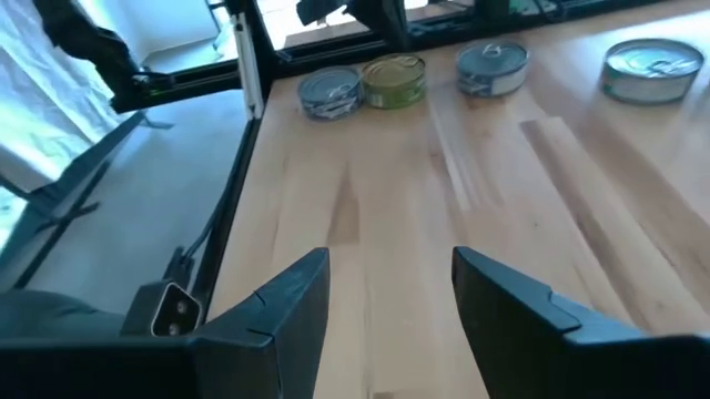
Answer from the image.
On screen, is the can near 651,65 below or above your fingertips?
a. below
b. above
b
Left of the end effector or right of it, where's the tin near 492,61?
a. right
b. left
a
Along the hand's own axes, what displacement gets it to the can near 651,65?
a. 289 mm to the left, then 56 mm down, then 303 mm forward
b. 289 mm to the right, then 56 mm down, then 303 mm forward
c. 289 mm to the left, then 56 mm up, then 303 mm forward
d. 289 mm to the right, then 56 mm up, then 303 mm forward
d
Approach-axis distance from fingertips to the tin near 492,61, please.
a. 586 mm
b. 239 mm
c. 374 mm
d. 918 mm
c
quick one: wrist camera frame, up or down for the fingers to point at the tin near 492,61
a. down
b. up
b
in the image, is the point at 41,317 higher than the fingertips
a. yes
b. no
b
